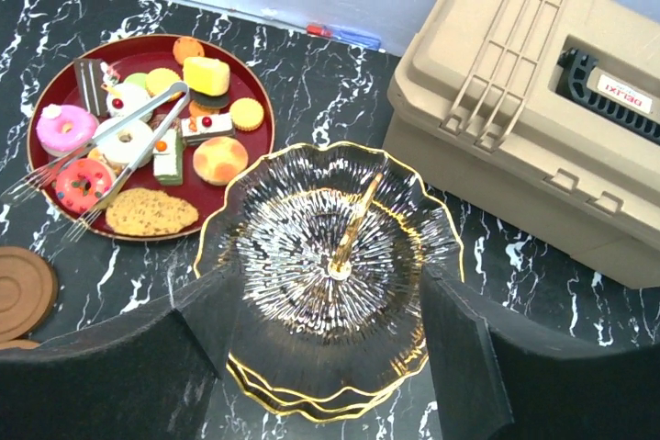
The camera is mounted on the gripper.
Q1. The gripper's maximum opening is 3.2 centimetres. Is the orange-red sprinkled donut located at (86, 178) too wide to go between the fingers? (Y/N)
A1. Y

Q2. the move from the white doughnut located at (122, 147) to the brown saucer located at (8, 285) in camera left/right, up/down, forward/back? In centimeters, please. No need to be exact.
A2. 11 left, then 16 down, then 3 back

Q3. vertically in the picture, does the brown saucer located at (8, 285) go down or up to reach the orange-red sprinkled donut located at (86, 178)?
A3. up

